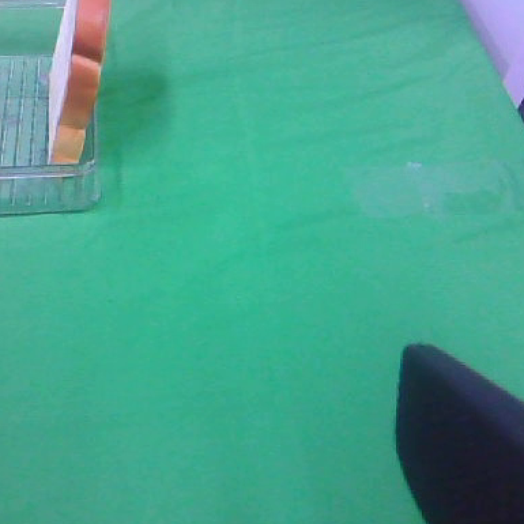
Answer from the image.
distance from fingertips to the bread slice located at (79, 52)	31.6 centimeters
